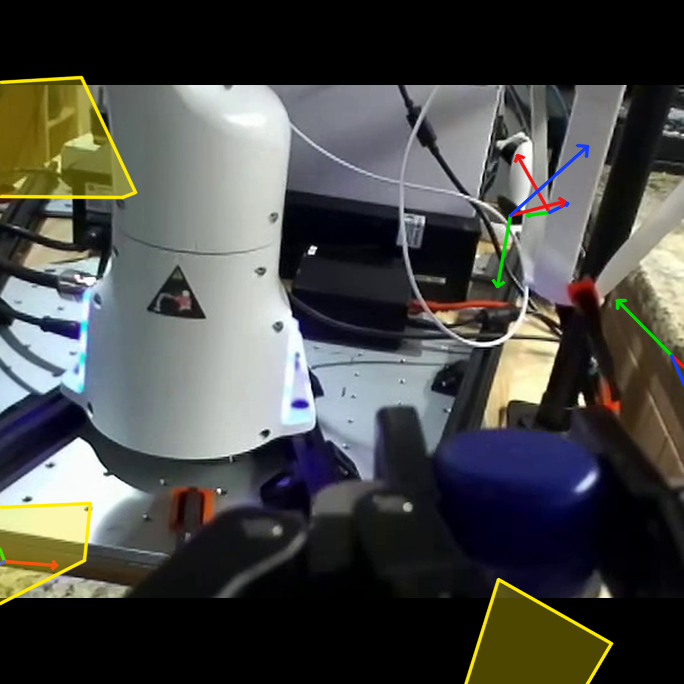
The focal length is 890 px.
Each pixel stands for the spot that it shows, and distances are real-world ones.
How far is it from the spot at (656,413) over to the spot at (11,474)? 61.0 cm
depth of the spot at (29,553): 54.3 cm
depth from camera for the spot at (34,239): 91.3 cm
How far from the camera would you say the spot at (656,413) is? 88.5 cm
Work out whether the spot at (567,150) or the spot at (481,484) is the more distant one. The spot at (567,150)
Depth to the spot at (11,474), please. 59.0 cm
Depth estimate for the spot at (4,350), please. 73.3 cm
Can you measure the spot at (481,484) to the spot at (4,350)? 66.6 cm
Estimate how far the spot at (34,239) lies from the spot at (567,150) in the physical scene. 54.8 cm
